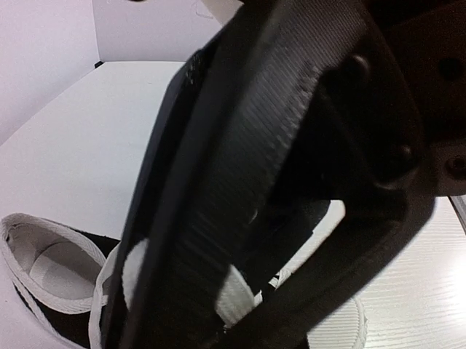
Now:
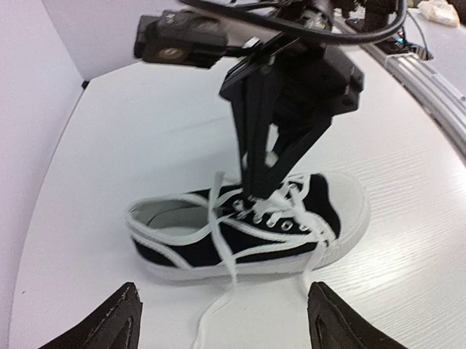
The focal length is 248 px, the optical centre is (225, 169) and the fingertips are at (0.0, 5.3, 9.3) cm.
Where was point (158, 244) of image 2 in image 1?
[24, 289]
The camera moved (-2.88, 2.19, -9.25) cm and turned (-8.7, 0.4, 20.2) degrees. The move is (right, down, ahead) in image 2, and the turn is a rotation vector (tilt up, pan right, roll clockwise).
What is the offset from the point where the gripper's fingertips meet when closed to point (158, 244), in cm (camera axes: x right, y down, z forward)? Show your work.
In image 1: (24, 289)
Lens distortion: too large to triangulate
Depth ≈ 19.7 cm
Right of the camera ≈ -5.7 cm
Down from the camera ≈ 6.3 cm
Offset = (right, down, depth) − fingertips = (-5.7, 6.3, 19.7) − (0.0, 5.3, 9.3) = (-5.7, 1.0, 10.4) cm
Would closing now pinch that exact spot? no
